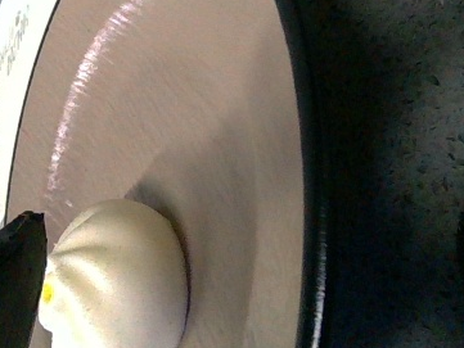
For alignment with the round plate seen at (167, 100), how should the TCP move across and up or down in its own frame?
left: 0.020 meters, down: 0.023 meters
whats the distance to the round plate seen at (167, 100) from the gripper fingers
0.098 meters
